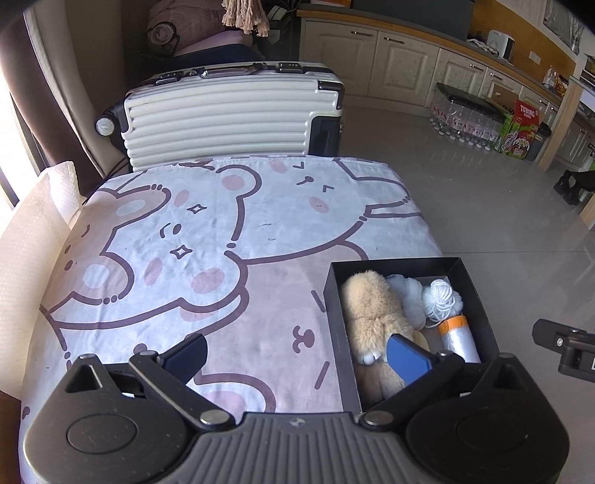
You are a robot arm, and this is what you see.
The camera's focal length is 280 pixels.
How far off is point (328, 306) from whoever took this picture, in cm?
It's about 34.8 centimetres away.
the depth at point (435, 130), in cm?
Maybe 122.4 centimetres.
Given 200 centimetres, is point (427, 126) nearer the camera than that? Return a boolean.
true
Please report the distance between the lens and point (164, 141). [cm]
It's roughly 49.7 centimetres from the lens.
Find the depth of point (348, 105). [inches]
About 48.2 inches from the camera.
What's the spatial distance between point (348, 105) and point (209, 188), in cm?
approx 109.3 centimetres
